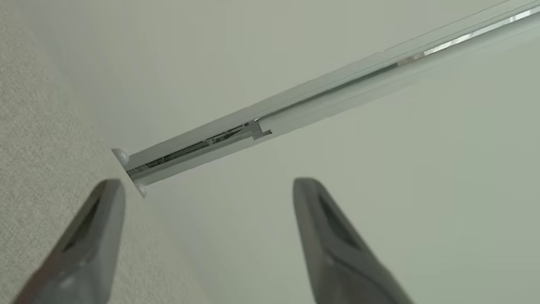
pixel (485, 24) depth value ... 72.7 centimeters
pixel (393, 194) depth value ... 85.3 centimeters
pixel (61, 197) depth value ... 28.3 centimeters
